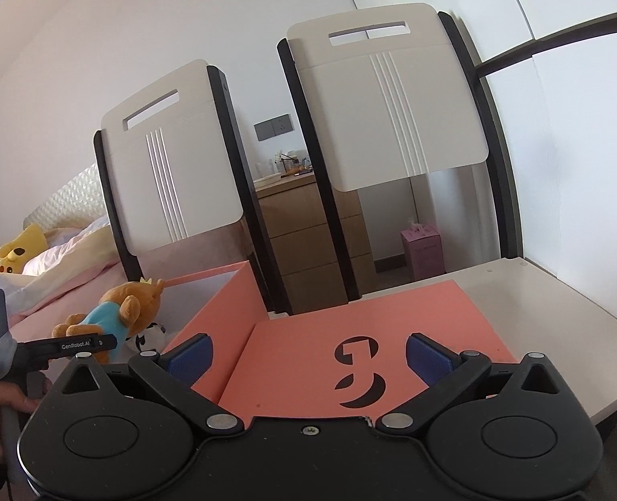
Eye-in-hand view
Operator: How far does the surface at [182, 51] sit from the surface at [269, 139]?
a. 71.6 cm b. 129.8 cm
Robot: a.
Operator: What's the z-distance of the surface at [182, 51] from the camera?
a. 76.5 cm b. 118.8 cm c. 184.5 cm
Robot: b.
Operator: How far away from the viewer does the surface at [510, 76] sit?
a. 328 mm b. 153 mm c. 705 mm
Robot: a.
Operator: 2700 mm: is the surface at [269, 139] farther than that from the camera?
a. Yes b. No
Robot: b.
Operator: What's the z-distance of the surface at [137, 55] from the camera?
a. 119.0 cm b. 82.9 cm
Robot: a.
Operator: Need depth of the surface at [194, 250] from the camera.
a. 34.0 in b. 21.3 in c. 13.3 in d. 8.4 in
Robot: a.
